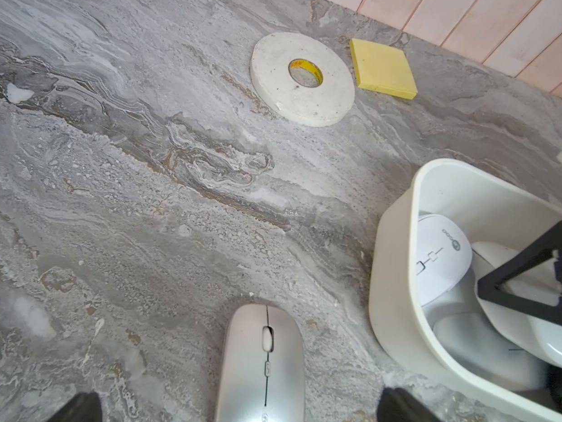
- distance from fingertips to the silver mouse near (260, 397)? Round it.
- about 0.10 metres
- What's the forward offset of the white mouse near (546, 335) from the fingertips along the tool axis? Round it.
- about 0.09 metres
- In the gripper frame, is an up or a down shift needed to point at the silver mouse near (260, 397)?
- down
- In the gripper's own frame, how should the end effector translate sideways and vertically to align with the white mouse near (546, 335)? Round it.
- 0.21 metres to the right; 0.07 metres down
